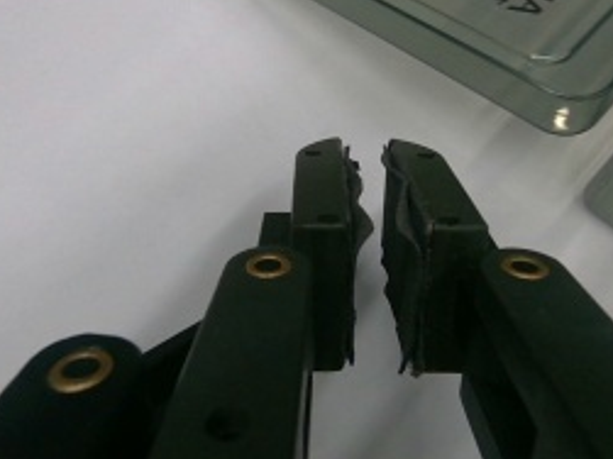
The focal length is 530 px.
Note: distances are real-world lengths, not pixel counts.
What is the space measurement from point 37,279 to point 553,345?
0.356ft

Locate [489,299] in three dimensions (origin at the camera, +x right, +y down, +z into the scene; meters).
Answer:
(0.025, 0.009, 0.071)

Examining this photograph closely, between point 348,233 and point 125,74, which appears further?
point 125,74

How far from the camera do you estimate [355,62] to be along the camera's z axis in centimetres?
13.7

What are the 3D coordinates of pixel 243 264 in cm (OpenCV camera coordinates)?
(-0.9, 0.5, 7.7)

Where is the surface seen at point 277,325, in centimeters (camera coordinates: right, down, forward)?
(-0.3, 1.2, 6.5)

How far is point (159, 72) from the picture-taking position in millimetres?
140

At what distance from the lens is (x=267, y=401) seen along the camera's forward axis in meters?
0.054

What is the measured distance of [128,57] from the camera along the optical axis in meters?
0.143

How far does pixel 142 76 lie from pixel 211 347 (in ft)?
0.330

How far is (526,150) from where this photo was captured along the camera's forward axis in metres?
0.124

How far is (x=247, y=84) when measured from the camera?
0.449 ft

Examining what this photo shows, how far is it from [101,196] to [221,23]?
0.189ft

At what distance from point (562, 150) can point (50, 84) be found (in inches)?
5.20

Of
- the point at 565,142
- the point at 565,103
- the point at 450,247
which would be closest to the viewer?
the point at 450,247

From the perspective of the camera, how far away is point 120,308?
11.8cm

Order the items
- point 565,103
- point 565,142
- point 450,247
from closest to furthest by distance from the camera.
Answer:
point 450,247 < point 565,103 < point 565,142

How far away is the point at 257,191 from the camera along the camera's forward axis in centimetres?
12.6

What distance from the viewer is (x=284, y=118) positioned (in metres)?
0.132

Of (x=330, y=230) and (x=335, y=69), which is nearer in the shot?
(x=330, y=230)

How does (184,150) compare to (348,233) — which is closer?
(348,233)

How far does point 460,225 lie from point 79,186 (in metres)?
0.093
